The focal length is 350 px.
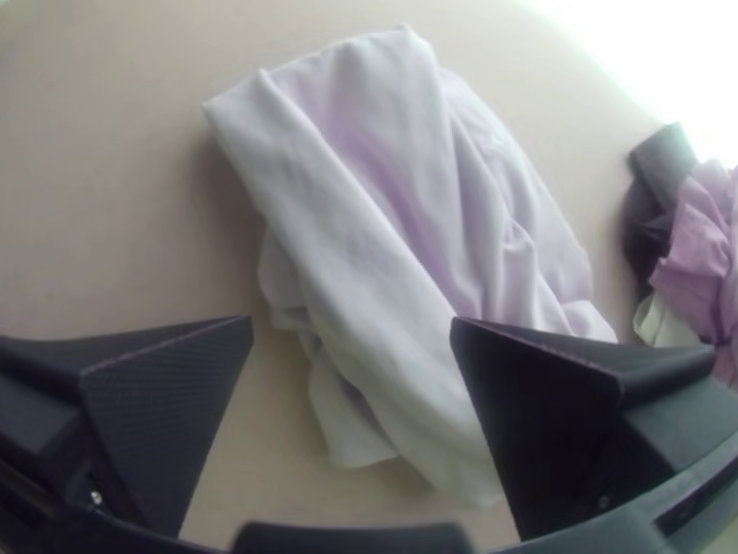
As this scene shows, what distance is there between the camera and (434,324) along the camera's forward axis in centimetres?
14.2

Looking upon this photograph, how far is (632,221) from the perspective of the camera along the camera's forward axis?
24.4 centimetres

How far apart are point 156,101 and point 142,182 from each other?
73 mm

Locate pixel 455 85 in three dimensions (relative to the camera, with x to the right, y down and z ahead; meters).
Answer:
(0.063, -0.134, 0.218)

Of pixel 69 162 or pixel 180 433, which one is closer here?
pixel 180 433

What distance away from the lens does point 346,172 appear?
0.148 m

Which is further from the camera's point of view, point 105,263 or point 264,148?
point 105,263

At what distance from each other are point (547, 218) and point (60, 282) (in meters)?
0.357

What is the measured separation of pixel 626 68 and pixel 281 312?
0.475 m

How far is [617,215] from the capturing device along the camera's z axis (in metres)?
0.257

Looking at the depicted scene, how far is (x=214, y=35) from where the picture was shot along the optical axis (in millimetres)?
233

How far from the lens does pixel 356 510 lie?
0.202 meters

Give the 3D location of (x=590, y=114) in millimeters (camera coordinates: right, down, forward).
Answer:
(222, -151, 269)

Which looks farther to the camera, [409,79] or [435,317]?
[409,79]

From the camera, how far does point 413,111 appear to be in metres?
0.185

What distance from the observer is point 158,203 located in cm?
21.2

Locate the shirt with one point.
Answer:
(374,196)

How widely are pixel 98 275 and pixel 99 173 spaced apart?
0.082 metres
